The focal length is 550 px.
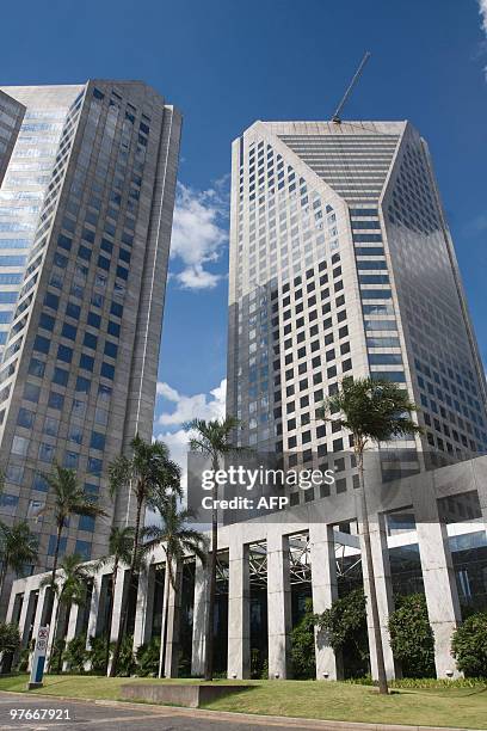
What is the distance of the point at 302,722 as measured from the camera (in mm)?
18438

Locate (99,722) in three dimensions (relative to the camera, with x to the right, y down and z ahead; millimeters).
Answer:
(-4728, 11713, 17922)

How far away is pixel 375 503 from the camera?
3234 cm

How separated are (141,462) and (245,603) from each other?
41.3ft

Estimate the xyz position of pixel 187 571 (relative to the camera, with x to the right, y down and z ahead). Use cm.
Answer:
(-497, 1844, 4881)

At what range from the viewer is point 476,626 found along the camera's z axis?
26031 millimetres

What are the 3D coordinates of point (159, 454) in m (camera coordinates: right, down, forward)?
(-6.51, 6.88, 42.16)

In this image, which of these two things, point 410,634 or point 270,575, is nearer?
point 410,634

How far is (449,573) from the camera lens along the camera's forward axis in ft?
91.8

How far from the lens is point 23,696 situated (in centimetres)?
2980

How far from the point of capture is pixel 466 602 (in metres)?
42.8

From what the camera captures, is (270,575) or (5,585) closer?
(270,575)

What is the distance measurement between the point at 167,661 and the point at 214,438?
1774 centimetres

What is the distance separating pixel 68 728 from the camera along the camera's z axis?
15.5 meters

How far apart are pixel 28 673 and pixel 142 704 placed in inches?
1178

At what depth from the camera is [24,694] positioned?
31.5m

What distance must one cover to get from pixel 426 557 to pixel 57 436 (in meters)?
60.7

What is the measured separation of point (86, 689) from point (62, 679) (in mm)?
8831

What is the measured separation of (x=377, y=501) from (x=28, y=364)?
60.8 metres

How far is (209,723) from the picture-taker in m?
18.4

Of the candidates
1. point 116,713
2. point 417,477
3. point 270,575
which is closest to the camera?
point 116,713

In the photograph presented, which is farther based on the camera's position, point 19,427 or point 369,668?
point 19,427

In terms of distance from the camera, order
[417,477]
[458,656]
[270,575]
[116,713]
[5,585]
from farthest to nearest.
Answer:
[5,585] → [270,575] → [417,477] → [458,656] → [116,713]
